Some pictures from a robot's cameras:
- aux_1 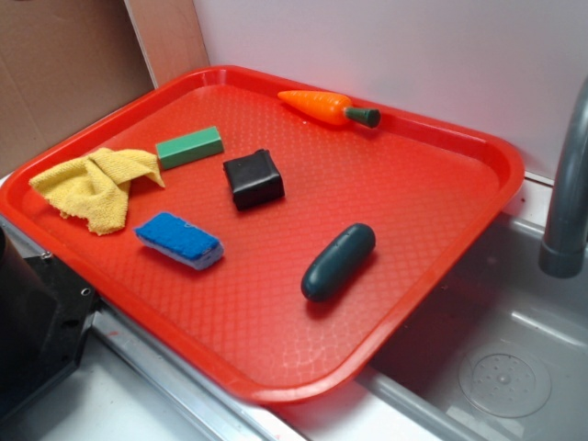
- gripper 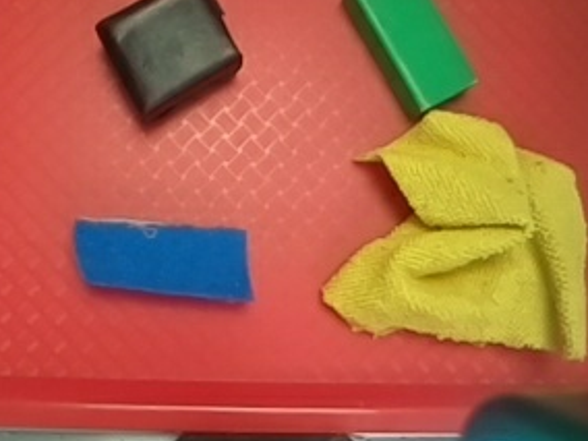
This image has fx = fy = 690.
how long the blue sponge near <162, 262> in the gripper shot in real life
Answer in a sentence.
At its longest, the blue sponge near <162, 262> in the gripper shot measures roughly 7.1 centimeters.

